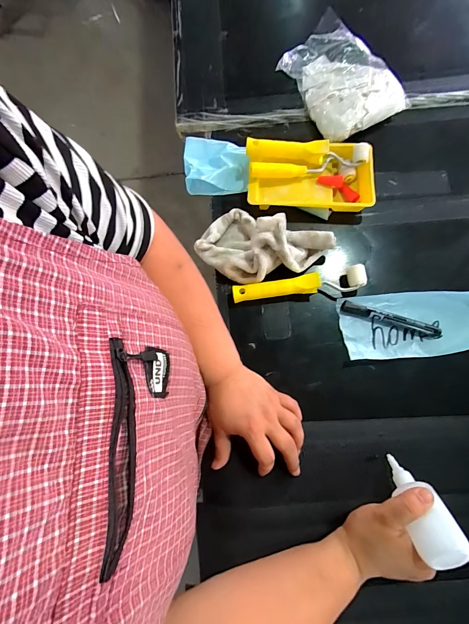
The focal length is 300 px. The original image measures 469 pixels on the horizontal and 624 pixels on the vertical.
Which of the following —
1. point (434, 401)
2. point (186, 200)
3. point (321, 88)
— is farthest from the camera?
point (186, 200)

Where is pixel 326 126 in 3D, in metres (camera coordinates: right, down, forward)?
(0.156, -0.314, 0.499)

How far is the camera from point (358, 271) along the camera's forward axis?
44.1 centimetres

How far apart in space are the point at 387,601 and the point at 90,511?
40.6cm

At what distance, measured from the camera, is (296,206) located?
48.8 centimetres

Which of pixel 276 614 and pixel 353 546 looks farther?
pixel 353 546

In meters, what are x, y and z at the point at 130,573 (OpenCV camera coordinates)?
(-0.064, 0.162, 0.183)

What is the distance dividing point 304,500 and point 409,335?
0.920 feet

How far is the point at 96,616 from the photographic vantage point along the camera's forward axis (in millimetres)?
161

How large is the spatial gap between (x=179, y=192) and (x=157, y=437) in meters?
1.619

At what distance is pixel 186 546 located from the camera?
0.238 meters

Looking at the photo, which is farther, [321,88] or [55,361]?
[321,88]

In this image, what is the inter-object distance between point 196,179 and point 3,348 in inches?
17.19

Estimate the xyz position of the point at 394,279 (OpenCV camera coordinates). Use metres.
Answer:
(0.261, -0.053, 0.481)

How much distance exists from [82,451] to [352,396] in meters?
0.371

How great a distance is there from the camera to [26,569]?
0.135 metres

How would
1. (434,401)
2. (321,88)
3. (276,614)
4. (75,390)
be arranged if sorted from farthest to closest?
(321,88) > (434,401) > (276,614) > (75,390)

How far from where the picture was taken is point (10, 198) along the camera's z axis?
0.522ft

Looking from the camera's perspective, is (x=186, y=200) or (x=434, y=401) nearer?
(x=434, y=401)

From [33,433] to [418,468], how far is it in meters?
0.450

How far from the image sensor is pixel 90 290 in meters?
0.189

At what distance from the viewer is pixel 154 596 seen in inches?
7.93

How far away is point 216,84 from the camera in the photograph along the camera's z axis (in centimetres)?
60.3
